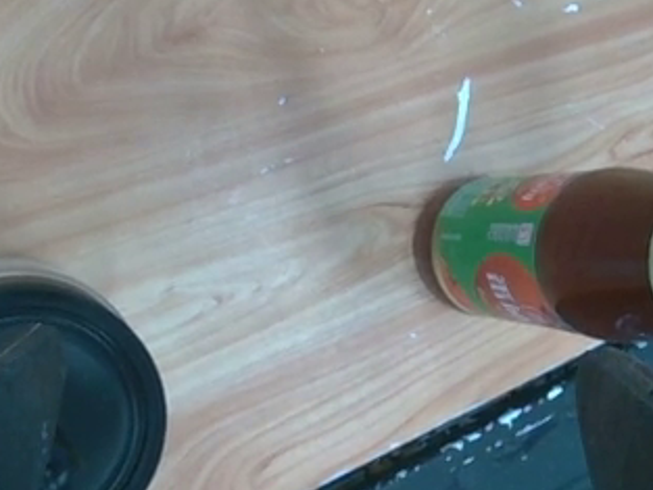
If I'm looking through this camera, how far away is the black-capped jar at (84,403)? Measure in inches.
Approx. 7.7 inches.

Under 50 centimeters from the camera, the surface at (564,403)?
Yes.

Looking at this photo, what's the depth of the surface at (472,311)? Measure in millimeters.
Approx. 329 millimeters.

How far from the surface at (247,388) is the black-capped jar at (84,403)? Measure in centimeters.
Approx. 13.3 centimeters.

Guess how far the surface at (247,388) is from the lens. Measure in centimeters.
Approx. 32.6 centimeters.

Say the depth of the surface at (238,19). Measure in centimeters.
Approx. 32.0 centimeters.

